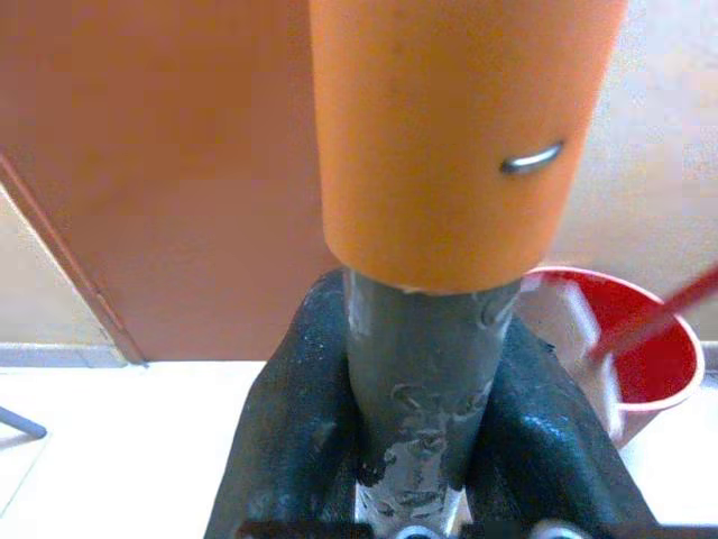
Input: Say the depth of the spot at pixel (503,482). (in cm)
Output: 6.2 cm
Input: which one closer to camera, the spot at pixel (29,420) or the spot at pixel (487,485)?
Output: the spot at pixel (487,485)
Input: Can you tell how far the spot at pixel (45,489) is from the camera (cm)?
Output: 84.0 cm
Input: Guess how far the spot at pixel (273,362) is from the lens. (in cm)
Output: 6.7 cm
